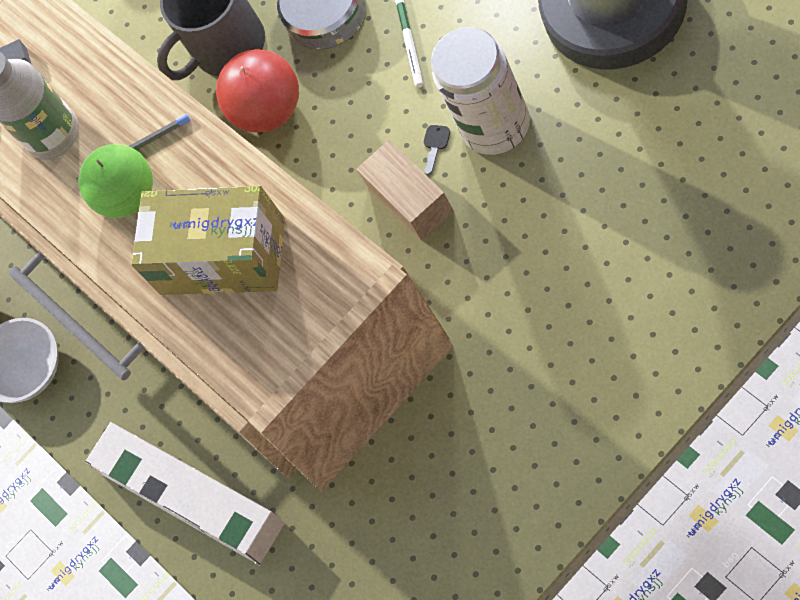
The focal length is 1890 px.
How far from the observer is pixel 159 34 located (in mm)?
1939

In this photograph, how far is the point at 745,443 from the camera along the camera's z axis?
98.14 inches

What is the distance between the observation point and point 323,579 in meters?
1.665

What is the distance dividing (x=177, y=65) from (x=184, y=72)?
4.3cm

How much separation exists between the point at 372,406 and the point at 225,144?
26.6 centimetres

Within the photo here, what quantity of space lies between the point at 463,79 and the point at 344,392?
0.978 ft

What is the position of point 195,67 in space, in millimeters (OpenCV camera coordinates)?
(-204, -232, 1885)

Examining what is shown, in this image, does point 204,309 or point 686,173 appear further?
point 686,173

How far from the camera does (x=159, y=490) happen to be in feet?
5.567

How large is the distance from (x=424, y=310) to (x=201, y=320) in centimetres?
19.2

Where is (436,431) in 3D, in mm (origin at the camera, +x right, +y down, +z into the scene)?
(33, 118, 1691)

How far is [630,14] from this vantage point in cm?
175.6

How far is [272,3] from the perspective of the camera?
1.917 m

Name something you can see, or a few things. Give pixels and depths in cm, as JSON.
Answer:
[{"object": "mug", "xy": [211, 38], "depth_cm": 183.2}, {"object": "jar", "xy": [480, 90], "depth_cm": 167.5}]

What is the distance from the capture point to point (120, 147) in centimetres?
163.2

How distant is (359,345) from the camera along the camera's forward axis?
62.34 inches

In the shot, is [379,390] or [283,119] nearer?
[379,390]

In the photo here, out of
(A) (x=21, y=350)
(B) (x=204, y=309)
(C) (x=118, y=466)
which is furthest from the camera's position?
(A) (x=21, y=350)
